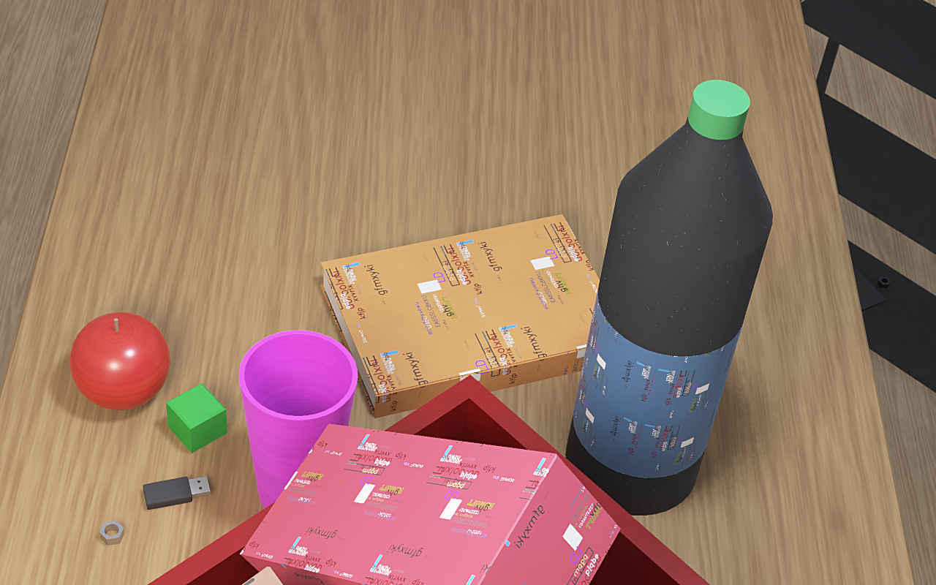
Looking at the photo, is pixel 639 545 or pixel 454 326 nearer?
pixel 639 545

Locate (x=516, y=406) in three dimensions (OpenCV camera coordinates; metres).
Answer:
(0.033, 0.077, 1.133)

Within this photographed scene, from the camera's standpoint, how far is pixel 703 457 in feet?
3.663

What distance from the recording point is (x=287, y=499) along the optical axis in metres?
0.928

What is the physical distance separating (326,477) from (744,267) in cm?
25.7

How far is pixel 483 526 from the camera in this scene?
0.813 meters

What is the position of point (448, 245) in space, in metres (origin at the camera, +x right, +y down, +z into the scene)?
(-0.014, -0.034, 1.200)

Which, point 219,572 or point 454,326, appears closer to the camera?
point 219,572

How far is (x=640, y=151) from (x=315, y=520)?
0.531 metres

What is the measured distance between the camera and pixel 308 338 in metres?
1.012

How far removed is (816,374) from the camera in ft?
3.859

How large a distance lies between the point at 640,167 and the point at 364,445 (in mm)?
216

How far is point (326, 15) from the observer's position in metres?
1.409

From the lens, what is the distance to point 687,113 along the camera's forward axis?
1360 mm

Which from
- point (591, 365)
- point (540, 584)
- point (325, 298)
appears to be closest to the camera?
point (540, 584)

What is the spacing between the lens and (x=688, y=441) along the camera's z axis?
1033 mm

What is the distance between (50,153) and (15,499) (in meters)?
1.619
